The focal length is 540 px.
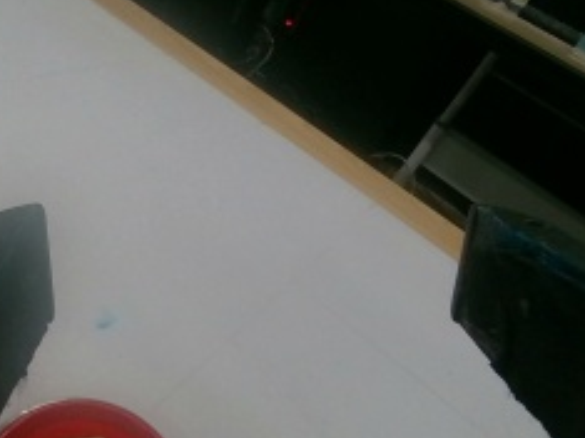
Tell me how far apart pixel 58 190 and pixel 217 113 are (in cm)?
18.8

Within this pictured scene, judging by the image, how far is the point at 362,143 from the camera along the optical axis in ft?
6.056

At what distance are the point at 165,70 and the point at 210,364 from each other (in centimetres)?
30.4

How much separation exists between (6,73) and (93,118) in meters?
0.071

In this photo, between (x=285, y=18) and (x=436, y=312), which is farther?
(x=285, y=18)

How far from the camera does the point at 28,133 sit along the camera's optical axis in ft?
1.061

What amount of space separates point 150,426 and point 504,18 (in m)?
1.167

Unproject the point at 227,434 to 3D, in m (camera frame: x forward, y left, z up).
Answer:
(0.235, 0.029, -0.094)

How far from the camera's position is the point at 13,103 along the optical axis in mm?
338

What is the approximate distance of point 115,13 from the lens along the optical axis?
0.551m

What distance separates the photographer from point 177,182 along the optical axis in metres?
0.355

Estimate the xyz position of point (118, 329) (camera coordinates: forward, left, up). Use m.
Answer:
(0.247, 0.082, -0.052)

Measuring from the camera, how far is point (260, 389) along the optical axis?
0.262 m

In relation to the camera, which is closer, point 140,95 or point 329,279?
point 329,279

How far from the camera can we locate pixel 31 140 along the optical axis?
0.319 metres

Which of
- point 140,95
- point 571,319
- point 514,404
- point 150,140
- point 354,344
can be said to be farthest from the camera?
point 140,95

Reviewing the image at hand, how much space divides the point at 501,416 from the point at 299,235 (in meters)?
0.160

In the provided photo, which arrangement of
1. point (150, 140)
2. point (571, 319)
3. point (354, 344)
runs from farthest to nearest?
1. point (150, 140)
2. point (354, 344)
3. point (571, 319)

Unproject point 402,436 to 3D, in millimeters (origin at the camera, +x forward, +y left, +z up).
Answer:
(283, -54, -110)

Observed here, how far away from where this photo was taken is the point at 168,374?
0.242 metres

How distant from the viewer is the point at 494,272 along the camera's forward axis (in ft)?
0.295

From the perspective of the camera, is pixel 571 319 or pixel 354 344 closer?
pixel 571 319

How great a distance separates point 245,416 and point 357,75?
5.449ft
